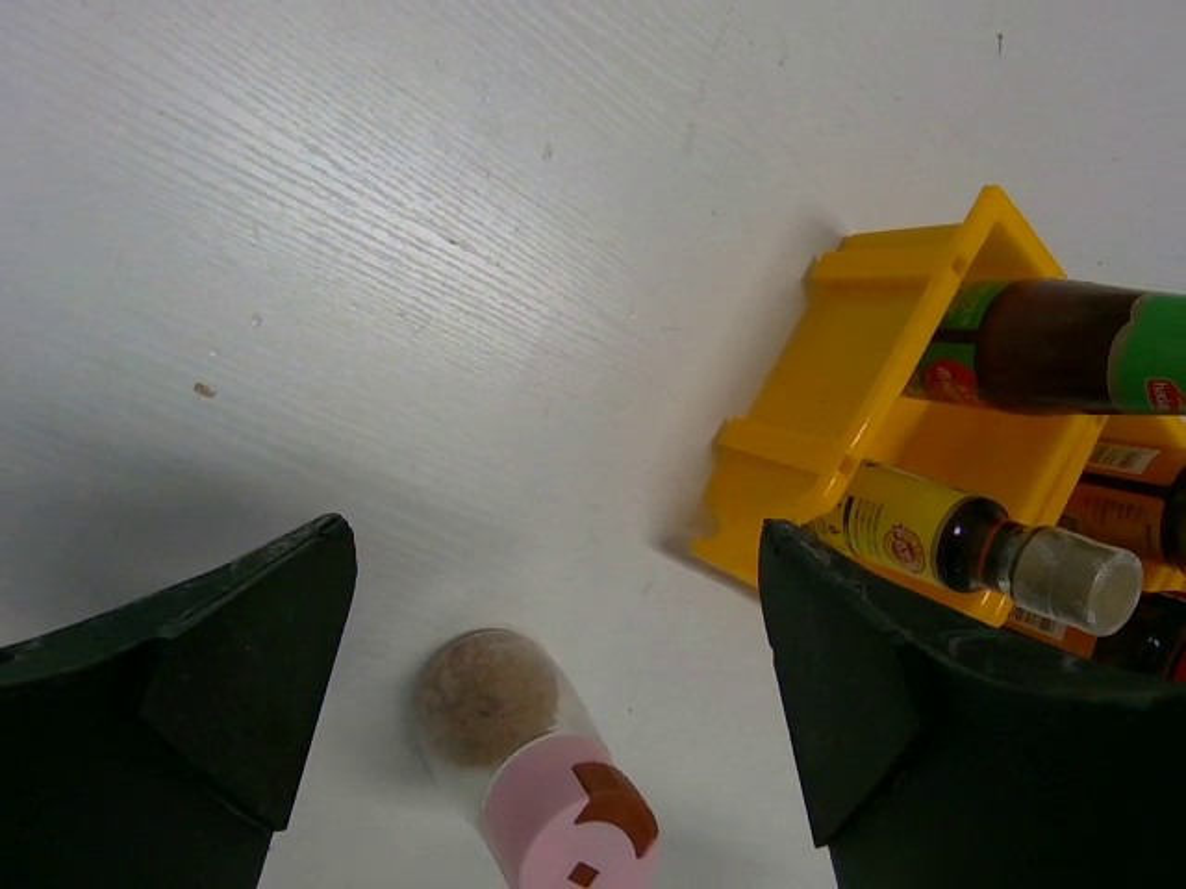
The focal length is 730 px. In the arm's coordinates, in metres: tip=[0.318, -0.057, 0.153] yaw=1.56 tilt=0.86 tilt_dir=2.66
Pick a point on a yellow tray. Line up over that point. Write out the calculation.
Yellow tray: at (829, 412)
Spot straight below the gripper: (396, 448)
Error right in the image: about 0.156 m
Error up in the image: about 0.012 m
Image right, in the arm's axes = (cos(yaw), sin(yaw)) = (cos(1.56), sin(1.56)) = (0.011, 1.000)
Image up, in the arm's axes = (-sin(yaw), cos(yaw)) = (-1.000, 0.011)
Move = error right * image right + error up * image up = 0.156 * (0.011, 1.000) + 0.012 * (-1.000, 0.011) = (-0.010, 0.156) m
Goal = tip + move = (0.318, -0.057) + (-0.010, 0.156) = (0.308, 0.099) m
Distance to move = sqrt((-0.010)^2 + 0.156^2) = 0.156 m
Lined up before the move (within 0.02 m)? 0.156 >= 0.02, so no
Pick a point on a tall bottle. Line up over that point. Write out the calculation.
Tall bottle: at (1027, 347)
Spot straight below the gripper: (396, 448)
Error right in the image: about 0.200 m
Error up in the image: about 0.037 m
Image right, in the arm's axes = (cos(yaw), sin(yaw)) = (cos(1.56), sin(1.56)) = (0.011, 1.000)
Image up, in the arm's axes = (-sin(yaw), cos(yaw)) = (-1.000, 0.011)
Move = error right * image right + error up * image up = 0.200 * (0.011, 1.000) + 0.037 * (-1.000, 0.011) = (-0.035, 0.200) m
Goal = tip + move = (0.318, -0.057) + (-0.035, 0.200) = (0.283, 0.143) m
Distance to move = sqrt((-0.035)^2 + 0.200^2) = 0.203 m
Lined up before the move (within 0.02 m)? 0.203 >= 0.02, so no
